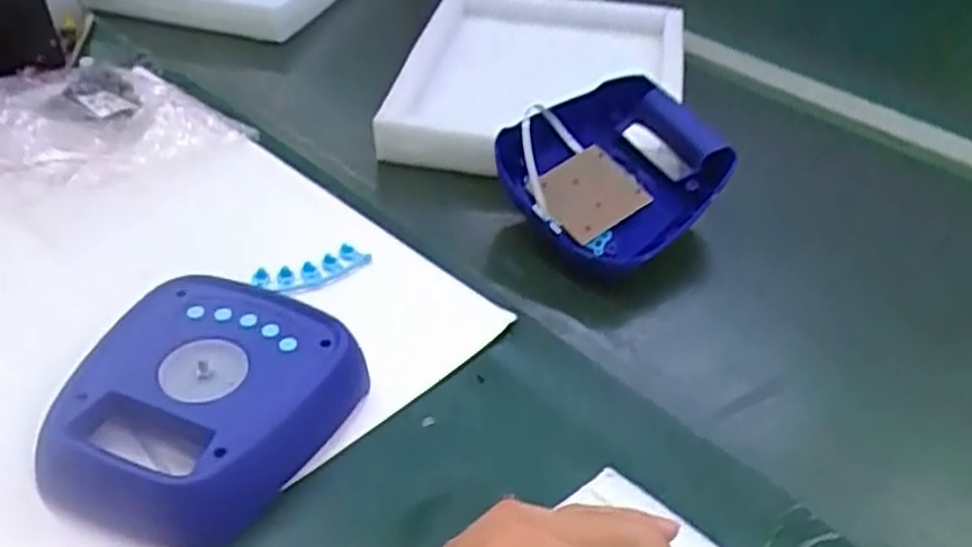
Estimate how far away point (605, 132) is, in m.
0.666
